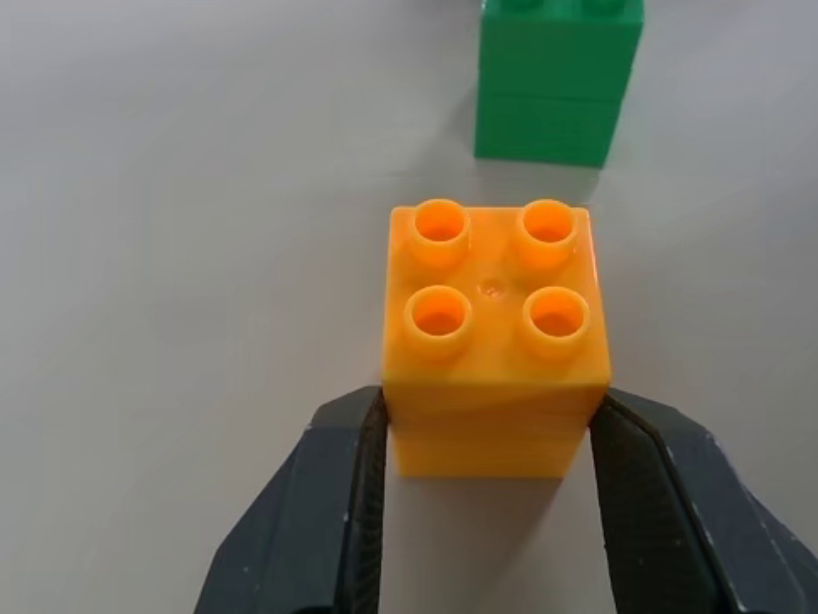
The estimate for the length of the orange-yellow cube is 4.4 centimetres.
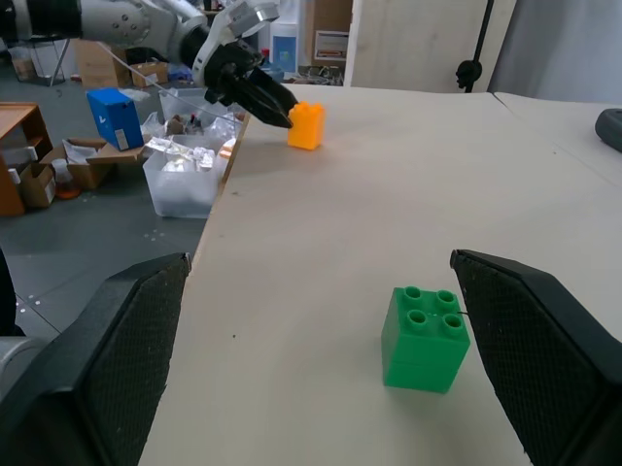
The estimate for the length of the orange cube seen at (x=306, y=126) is 5.0 centimetres.
